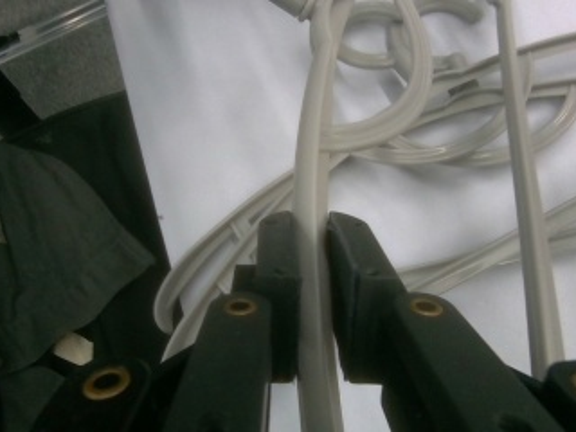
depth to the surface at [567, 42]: 0.238 metres.
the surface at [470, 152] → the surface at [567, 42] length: 0.094 metres.
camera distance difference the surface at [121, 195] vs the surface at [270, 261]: 0.263 metres.
